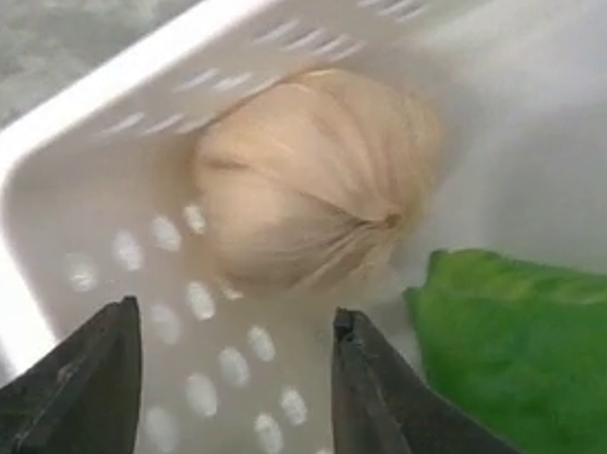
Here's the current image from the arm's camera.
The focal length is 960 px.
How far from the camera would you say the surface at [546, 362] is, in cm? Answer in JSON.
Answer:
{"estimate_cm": 17.1}
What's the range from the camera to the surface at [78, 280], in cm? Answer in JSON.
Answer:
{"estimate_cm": 15.2}
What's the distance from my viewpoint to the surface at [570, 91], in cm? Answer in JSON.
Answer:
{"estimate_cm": 19.8}
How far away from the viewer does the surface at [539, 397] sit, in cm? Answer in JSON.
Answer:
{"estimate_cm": 16.8}
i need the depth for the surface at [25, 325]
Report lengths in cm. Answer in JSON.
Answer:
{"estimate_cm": 14.5}
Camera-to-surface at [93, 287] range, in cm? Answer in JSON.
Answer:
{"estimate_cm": 15.4}
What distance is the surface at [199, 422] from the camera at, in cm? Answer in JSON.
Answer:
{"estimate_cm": 16.3}
